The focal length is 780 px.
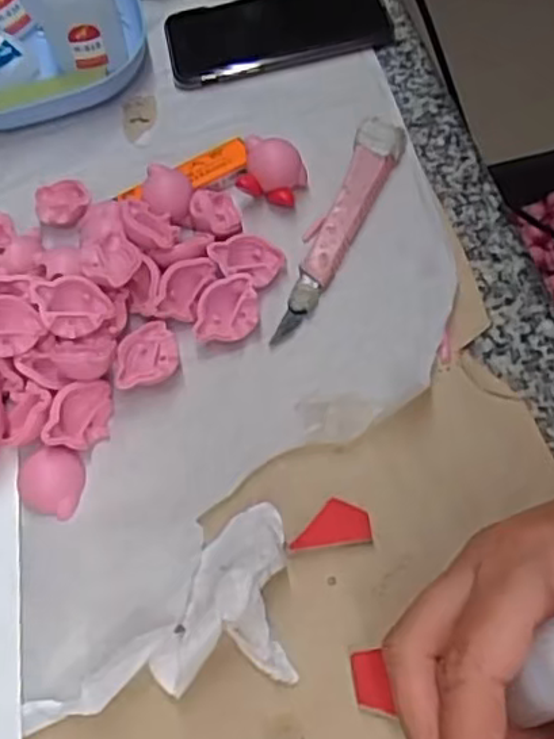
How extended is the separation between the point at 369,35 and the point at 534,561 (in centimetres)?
34.0

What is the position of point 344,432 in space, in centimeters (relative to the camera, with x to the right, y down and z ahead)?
(3.0, 2.6, 34.8)

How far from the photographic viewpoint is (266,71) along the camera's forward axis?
1.510 ft

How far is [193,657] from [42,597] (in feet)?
0.255

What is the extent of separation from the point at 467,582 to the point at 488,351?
0.137 meters

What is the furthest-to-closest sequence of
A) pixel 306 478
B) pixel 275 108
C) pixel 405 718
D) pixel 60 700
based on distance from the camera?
pixel 275 108
pixel 306 478
pixel 60 700
pixel 405 718

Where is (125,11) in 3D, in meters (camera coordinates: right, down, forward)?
(-0.098, -0.232, 0.482)

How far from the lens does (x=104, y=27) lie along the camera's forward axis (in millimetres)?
459

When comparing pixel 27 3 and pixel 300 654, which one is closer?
pixel 300 654

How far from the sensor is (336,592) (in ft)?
1.072

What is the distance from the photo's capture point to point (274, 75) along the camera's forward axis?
0.458 meters

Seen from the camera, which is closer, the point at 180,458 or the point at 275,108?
the point at 180,458

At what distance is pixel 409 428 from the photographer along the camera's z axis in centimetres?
34.4

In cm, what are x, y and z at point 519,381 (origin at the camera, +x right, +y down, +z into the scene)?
(10.9, 0.4, 35.6)

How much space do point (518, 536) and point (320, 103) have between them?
0.284 m

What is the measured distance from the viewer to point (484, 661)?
23.4cm

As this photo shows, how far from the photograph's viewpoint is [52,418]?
34.7 centimetres

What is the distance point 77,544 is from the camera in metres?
0.346

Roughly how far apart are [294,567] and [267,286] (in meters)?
0.134

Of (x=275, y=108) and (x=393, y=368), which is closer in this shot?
(x=393, y=368)

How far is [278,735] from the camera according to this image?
30.6cm

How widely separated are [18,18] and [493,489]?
0.413 meters

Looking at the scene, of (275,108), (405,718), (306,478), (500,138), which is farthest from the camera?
(500,138)
